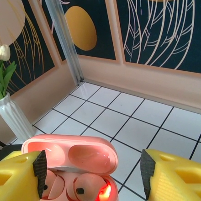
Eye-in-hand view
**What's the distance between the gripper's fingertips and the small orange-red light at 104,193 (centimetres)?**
approx. 2.5 centimetres

